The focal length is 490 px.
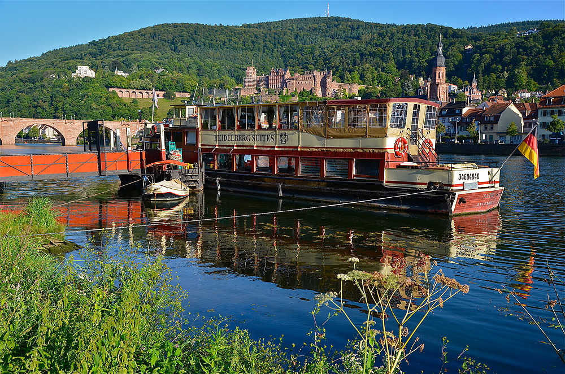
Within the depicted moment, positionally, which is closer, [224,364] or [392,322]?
[224,364]

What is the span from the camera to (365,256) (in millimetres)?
15680

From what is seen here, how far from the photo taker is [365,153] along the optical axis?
2380cm

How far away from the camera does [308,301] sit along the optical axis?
37.2 feet

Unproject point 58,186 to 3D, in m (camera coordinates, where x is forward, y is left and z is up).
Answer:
(36.84, 16.71, 0.02)

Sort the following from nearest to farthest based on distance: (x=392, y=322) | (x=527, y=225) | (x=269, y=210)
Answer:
(x=392, y=322) → (x=527, y=225) → (x=269, y=210)

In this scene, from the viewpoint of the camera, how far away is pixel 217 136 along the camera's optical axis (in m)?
31.3

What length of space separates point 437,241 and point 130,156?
21833mm

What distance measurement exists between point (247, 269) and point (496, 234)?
34.1 feet

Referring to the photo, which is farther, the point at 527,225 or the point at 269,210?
the point at 269,210

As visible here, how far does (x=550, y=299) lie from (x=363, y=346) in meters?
6.11

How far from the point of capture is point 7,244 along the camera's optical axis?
10109 mm

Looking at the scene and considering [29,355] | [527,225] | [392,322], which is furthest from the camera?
[527,225]

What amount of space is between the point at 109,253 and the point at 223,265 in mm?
3678

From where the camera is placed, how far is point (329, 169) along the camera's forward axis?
84.1ft

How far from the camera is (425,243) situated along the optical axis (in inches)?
690

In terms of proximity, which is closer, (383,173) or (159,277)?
(159,277)

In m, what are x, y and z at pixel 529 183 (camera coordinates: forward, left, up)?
(36.97, -18.50, 0.23)

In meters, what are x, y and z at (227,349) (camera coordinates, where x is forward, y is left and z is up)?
(6.84, 0.76, -2.25)

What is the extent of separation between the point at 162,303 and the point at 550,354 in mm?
6878

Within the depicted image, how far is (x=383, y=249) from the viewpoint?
16672 mm

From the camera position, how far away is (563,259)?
1521 cm

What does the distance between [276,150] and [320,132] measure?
3309 millimetres
